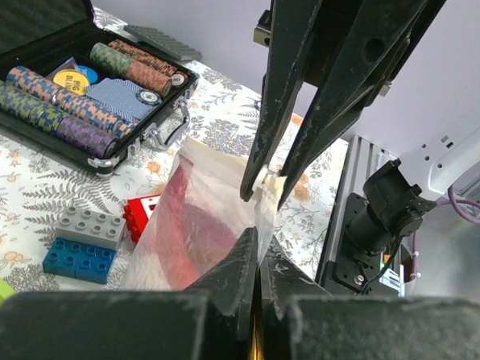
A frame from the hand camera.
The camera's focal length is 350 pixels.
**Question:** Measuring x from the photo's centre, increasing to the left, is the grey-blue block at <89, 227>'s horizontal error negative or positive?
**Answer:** positive

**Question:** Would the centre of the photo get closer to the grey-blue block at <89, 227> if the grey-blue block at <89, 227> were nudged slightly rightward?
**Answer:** yes

